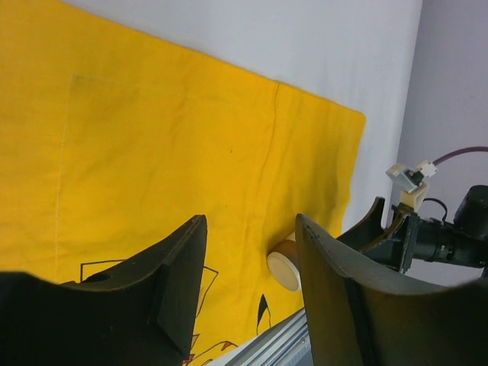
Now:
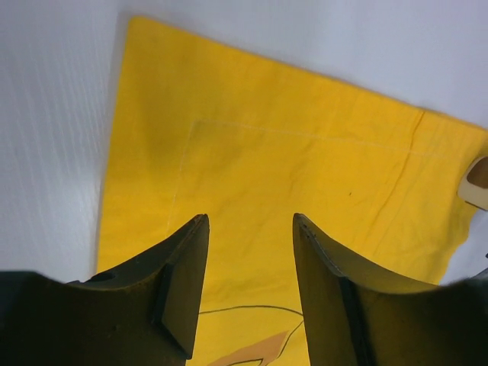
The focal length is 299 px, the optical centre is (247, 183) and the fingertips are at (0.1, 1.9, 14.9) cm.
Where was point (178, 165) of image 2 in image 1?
[62, 113]
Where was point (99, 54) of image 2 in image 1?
out of view
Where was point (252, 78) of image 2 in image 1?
[119, 42]
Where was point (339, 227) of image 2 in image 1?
[228, 183]
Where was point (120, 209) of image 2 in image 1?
[10, 150]
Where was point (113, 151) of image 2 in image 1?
out of view
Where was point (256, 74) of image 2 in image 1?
[122, 39]
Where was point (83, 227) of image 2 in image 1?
out of view
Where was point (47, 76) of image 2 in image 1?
out of view
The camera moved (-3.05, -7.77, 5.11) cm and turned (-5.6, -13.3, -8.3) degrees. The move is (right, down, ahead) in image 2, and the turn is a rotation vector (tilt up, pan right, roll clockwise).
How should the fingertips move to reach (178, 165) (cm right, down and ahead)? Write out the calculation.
In image 1: (62, 113)
Lens distortion: small
Corrected for the turn = (62, 113) rotated by (5.6, 13.3, 8.3) degrees = (156, 71)
Shift in y = 71 − 165 = -94 px
Pixels from centre = 71 − 183 = -112 px
Depth = (focal length × move down − pixels from centre × move ahead) / shift = (299 × (-7.77) − (-112) × 5.11) / (-94) = (-2323.23 − (-572.32)) / (-94) = -1750.91 / (-94) = 18.6 cm
Right of the camera = (x − centre x) × depth / focal length = (178 − 247) × 18.6 / 299 = -4.3 cm
Down from the camera = (y − centre y) × depth / focal length = (165 − 183) × 18.6 / 299 = -1.1 cm
From the fingertips = (right, down, depth) − fingertips = (-4.3, -1.1, 18.6) − (0.1, 1.9, 14.9) = (-4.4, -3.0, 3.7) cm
Between the fingers? no
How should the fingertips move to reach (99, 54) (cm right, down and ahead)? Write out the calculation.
In image 1: out of view, so can't triangulate
Depth ≈ 13.9 cm
Right of the camera ≈ -7.0 cm
Down from the camera ≈ -6.1 cm
From the fingertips = (right, down, depth) − fingertips = (-7.0, -6.1, 13.9) − (0.1, 1.9, 14.9) = (-7.1, -8.0, -1.0) cm
Between the fingers? no
